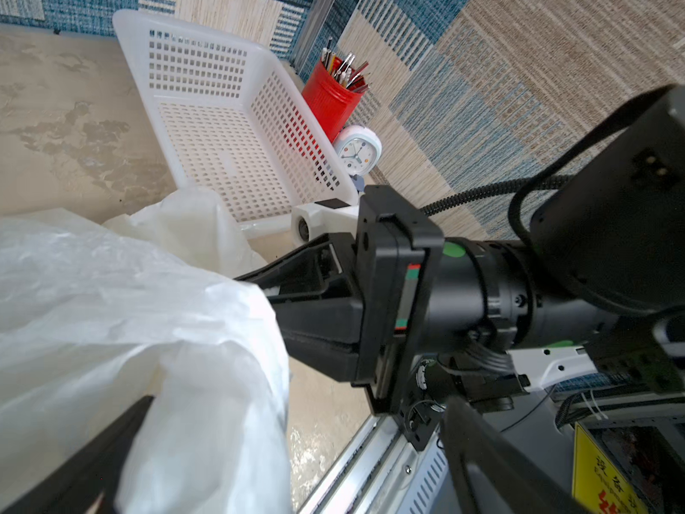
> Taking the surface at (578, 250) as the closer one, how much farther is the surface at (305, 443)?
8.3 inches
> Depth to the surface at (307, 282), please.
6.4 inches
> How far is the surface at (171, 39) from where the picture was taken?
15.8 inches
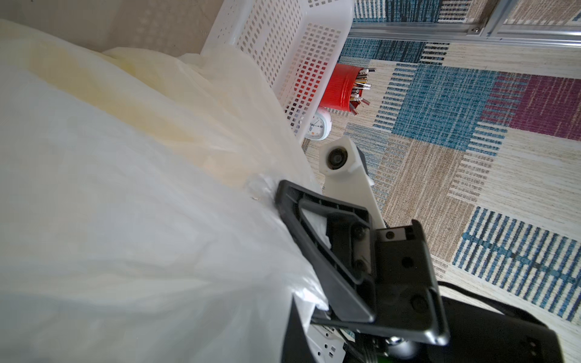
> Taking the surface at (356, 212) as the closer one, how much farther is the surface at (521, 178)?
13.9 inches
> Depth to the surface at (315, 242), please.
4.3 inches
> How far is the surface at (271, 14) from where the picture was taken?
15.5 inches
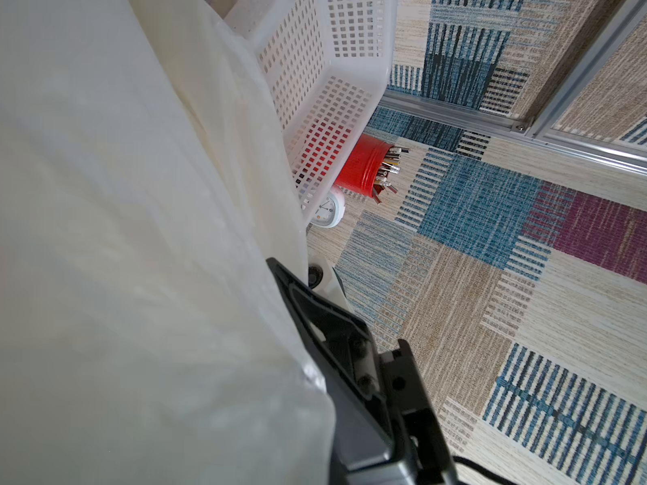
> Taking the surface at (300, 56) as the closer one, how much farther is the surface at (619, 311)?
6.2 inches
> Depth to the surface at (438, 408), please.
23.7 inches
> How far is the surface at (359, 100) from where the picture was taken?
18.5 inches
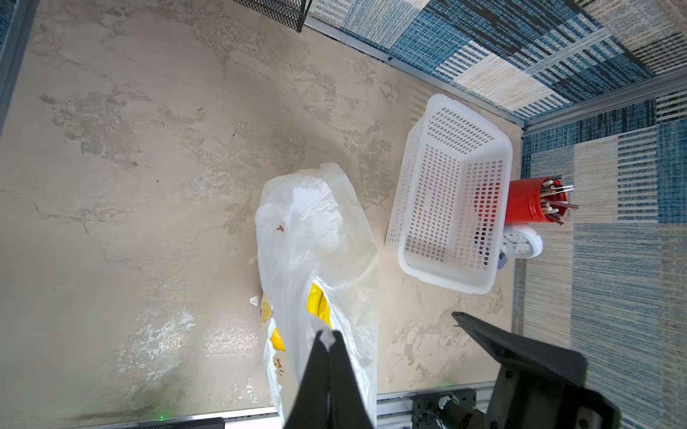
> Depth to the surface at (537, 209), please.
20.6 inches
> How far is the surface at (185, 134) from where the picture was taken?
16.3 inches
